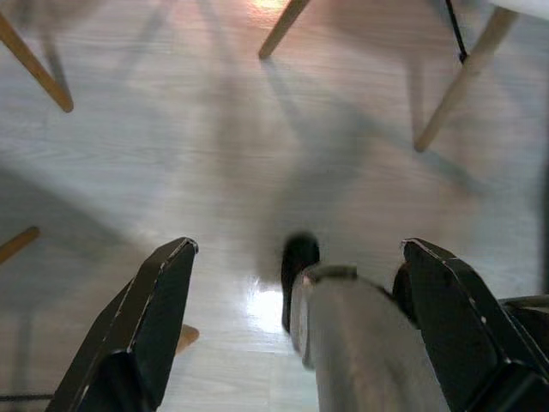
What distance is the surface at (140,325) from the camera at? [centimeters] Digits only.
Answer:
7.0
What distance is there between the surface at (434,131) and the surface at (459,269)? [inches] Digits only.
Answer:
22.5
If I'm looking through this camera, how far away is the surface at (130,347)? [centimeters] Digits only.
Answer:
6.6
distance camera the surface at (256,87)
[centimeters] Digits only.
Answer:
64.5
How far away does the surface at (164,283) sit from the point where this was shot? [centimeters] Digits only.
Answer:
8.3
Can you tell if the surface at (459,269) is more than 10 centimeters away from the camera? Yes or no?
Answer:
No
